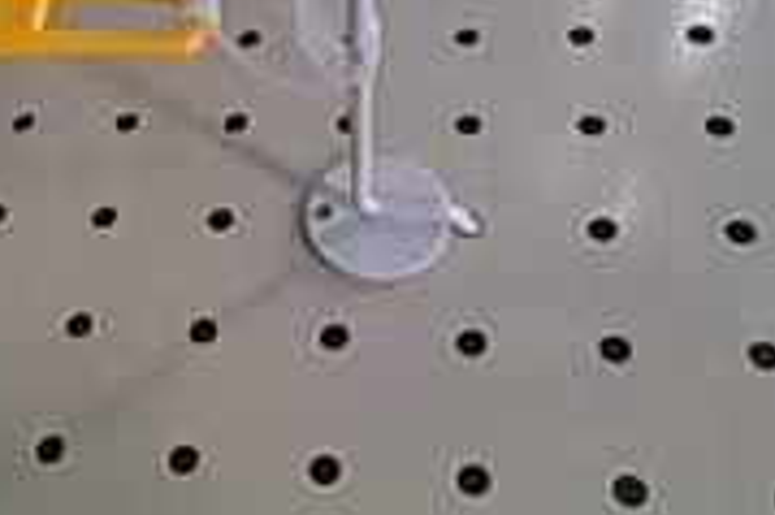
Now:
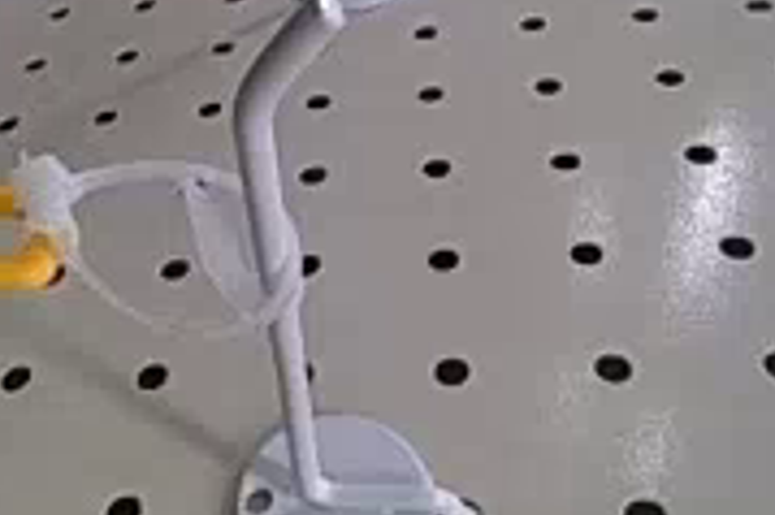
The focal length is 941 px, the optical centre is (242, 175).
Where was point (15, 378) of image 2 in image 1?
[125, 122]
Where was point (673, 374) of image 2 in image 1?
[637, 131]
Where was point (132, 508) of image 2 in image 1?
[226, 216]
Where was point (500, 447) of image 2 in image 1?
[501, 180]
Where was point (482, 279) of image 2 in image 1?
[497, 53]
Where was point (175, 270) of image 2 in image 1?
[250, 38]
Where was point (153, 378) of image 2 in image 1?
[236, 123]
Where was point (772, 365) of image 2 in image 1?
[711, 126]
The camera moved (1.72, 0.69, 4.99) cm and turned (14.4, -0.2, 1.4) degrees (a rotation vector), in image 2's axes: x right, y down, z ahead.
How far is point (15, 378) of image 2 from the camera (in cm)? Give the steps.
Match in image 1: (125, 122)
Lens distortion: small
Without the rotation = (125, 122) rotated by (-14.4, 0.2, -1.4) degrees = (128, 364)
Parallax in x = 128 - 15 = 113 px
Pixels from centre = 128 - 242 = -114 px
Depth = (focal length * move right - pixels from centre * move ahead) / parallax = (941 * 1.72 - (-114) * 4.99) / 113 = (1618.52 - (-568.86)) / 113 = 2187.38 / 113 = 19.4 cm
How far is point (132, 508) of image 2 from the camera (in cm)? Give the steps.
Match in image 1: (226, 216)
Lens distortion: small
Without the rotation = (226, 216) rotated by (-14.4, 0.2, -1.4) degrees = (233, 461)
Parallax in x = 233 - 132 = 101 px
Pixels from centre = 233 - 242 = -9 px
Depth = (focal length * move right - pixels from centre * move ahead) / parallax = (941 * 1.72 - (-9) * 4.99) / 101 = (1618.52 - (-44.91)) / 101 = 1663.43 / 101 = 16.5 cm
